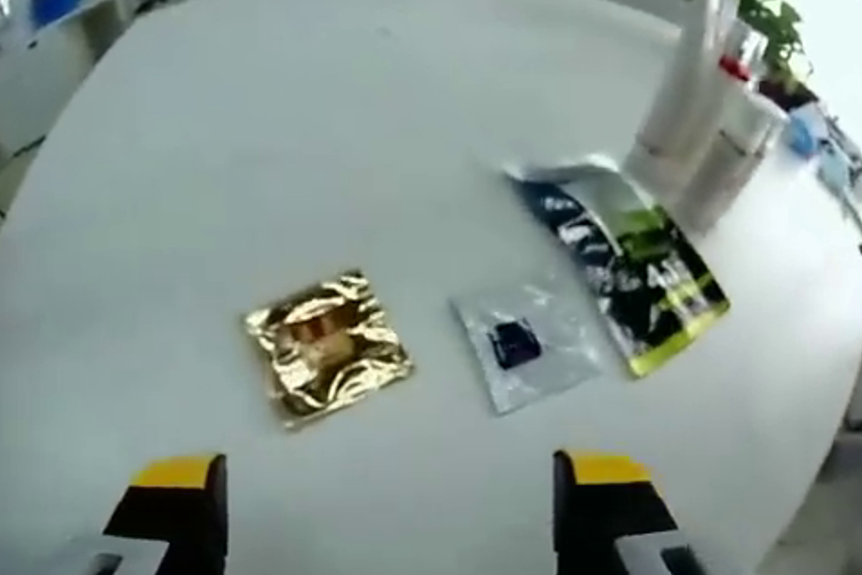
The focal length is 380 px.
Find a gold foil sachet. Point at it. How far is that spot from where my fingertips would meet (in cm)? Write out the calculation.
Where the fingertips would meet: at (372, 440), depth ≈ 12.4 cm
Gold foil sachet: at (330, 346), depth ≈ 17.3 cm
Ahead = object depth − fingertip depth = 17.3 − 12.4 = 4.9 cm
Right of the fingertips ≈ -2.0 cm
Down from the fingertips ≈ -2.6 cm
Distance = √(ahead² + right² + down²) = √(4.9² + (-2.0)² + (-2.6)²) = 5.9 cm
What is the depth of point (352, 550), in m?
0.125
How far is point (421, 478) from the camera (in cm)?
14.2
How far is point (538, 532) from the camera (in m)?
0.127
